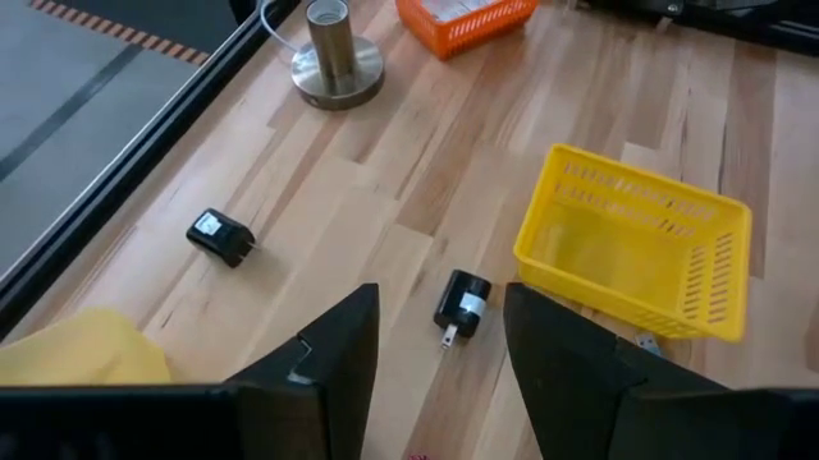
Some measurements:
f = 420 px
1. gripper has to go left to reach the small yellow bin at x=632, y=244?
No.
2. Is the orange basket at x=448, y=37 inside 8 in of the manipulator's finger tips?
No.
3. Please report the distance between the fingertips and the white sticker at x=209, y=224.
11.3 in.
4. How far ahead of the fingertips is the small yellow bin at x=632, y=244, measured along the gripper's pointing direction?
9.5 in.
